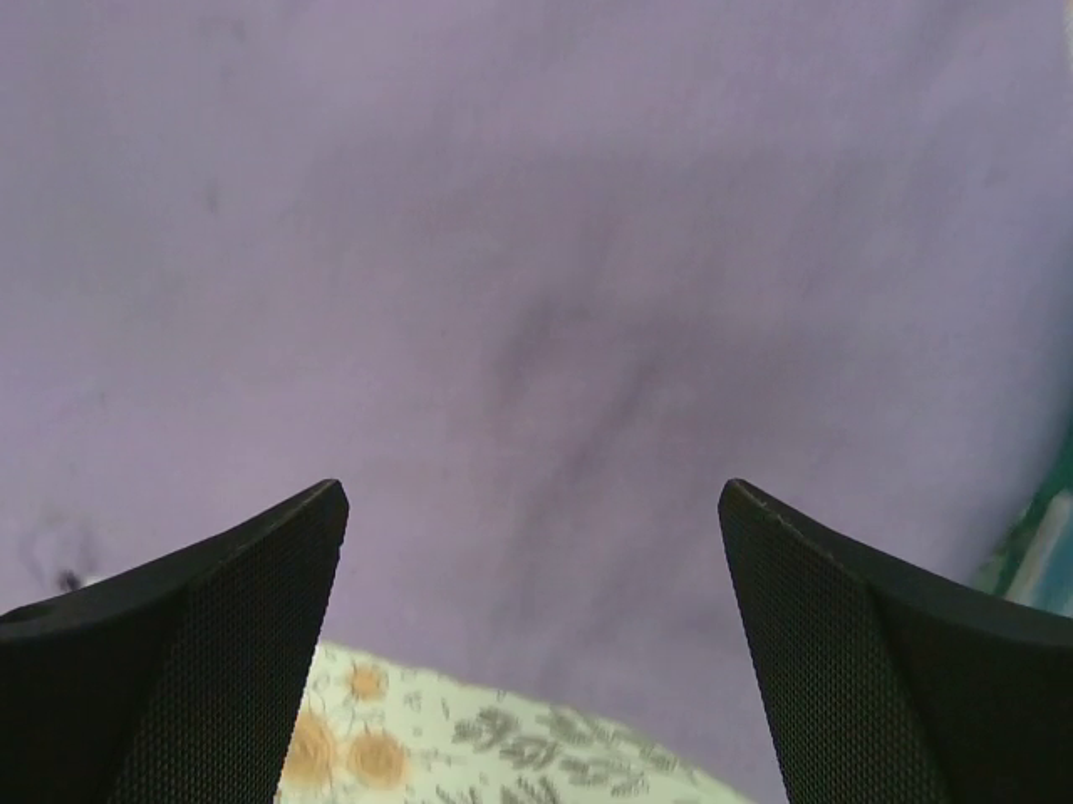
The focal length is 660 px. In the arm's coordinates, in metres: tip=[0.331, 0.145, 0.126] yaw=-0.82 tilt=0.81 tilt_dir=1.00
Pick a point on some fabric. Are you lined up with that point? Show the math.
Fabric: pixel (389, 732)
Spot straight below the gripper: (609, 431)
Error right in the picture ≈ -0.100 m
Error up in the picture ≈ -0.144 m
Picture right, in the arm's axes = (cos(yaw), sin(yaw)) = (cos(-0.82), sin(-0.82)) = (0.682, -0.731)
Picture up, in the arm's axes = (-sin(yaw), cos(yaw)) = (0.731, 0.682)
Move = error right * picture right + error up * picture up = -0.100 * (0.682, -0.731) + (-0.144) * (0.731, 0.682) = (-0.173, -0.025) m
Target = tip + move = (0.331, 0.145) + (-0.173, -0.025) = (0.158, 0.120) m
Distance to move = sqrt((-0.173)^2 + (-0.025)^2) = 0.175 m
Lined up (within 0.02 m)? 0.175 >= 0.02, so no
